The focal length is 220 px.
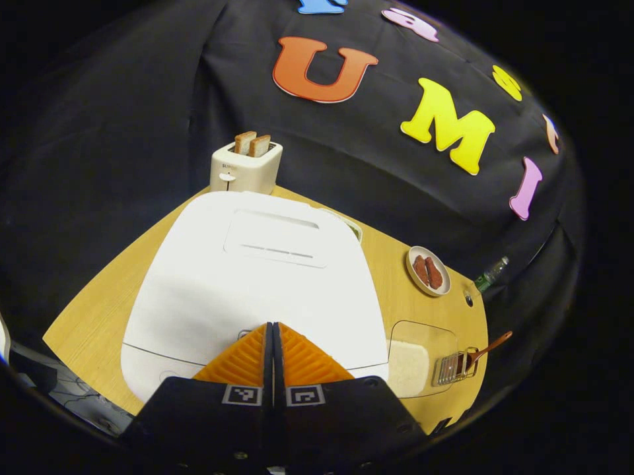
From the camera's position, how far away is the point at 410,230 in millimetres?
754

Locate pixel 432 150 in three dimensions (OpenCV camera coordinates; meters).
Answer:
(0.395, -0.319, 0.565)

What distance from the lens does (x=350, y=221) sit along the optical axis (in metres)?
0.609

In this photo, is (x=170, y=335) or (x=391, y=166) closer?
(x=170, y=335)

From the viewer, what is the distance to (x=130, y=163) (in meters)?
0.412

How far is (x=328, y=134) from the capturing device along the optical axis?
0.584 m

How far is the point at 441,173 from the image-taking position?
602mm

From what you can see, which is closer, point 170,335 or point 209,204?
point 170,335

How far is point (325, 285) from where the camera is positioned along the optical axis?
0.192 m

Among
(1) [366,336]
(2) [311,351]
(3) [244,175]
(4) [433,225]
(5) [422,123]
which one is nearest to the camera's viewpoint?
(2) [311,351]

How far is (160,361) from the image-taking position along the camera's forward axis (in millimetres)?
89

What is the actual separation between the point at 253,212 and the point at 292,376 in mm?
195

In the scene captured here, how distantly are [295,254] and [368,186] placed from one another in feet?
1.788

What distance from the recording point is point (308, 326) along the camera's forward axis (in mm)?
155

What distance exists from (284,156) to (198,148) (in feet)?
1.064

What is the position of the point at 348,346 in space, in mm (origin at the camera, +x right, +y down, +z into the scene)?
(30, 100, 151)

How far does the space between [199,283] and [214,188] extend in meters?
0.326
